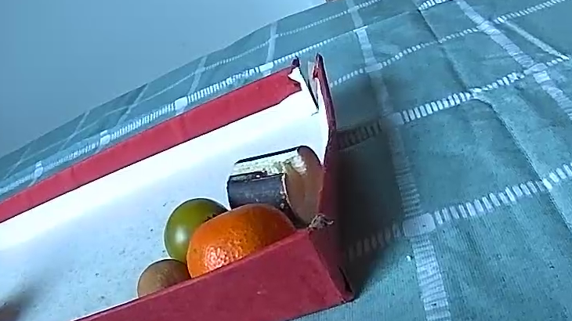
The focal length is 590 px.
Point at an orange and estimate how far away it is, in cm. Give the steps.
Position in the image: (240, 231)
Opposite edges: (187, 255), (282, 212)
Apparent span = √((282 - 187)² + (255 - 212)²) = 104 px
Real span ≈ 3.9 cm
Depth = focal length · real span / apparent span = 590 · 3.9 / 104 = 22.1 cm
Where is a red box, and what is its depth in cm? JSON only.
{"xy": [57, 256], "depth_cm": 37.0}
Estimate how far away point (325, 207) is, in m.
0.21
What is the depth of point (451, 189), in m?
0.23
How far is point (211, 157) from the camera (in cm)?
37.6
